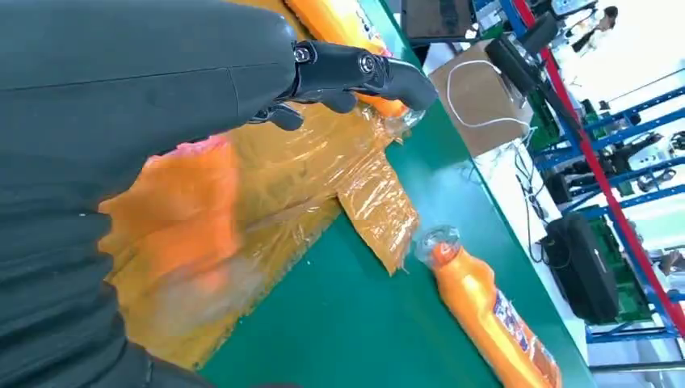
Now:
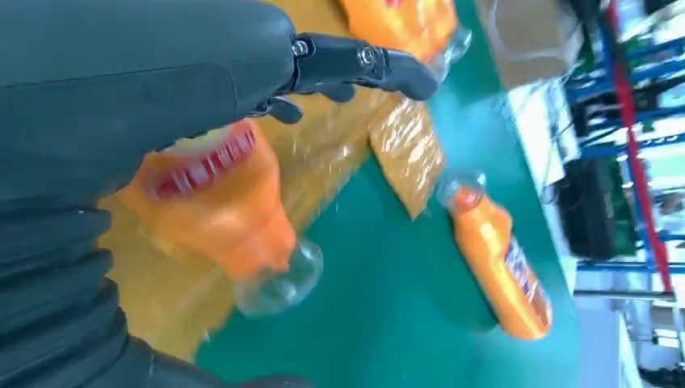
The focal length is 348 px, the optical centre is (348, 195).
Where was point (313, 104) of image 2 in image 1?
[280, 165]
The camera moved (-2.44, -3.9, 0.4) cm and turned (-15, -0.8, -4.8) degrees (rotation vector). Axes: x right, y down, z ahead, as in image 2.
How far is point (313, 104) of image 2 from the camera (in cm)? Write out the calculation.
Same point in image 1: (280, 165)
Lens distortion: small
Corrected for the turn = (280, 165) rotated by (15, 0.8, 4.8) degrees = (288, 63)
Disparity in y = 63 - 104 = -41 px
Pixels from centre = 63 - 195 = -132 px
Depth = (focal length * move down - pixels from centre * move ahead) / disparity = (348 * (-3.9) - (-132) * 0.4) / (-41) = (-1357.2 - (-52.8)) / (-41) = -1304.4 / (-41) = 31.8 cm
